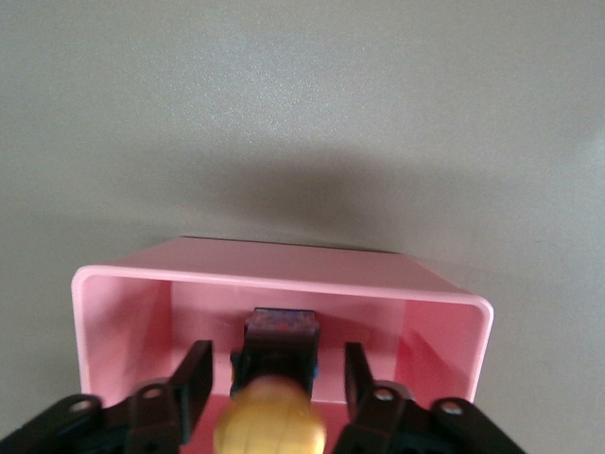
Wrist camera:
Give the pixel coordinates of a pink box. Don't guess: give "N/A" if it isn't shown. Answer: [132, 313]
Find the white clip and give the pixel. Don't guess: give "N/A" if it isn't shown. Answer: N/A
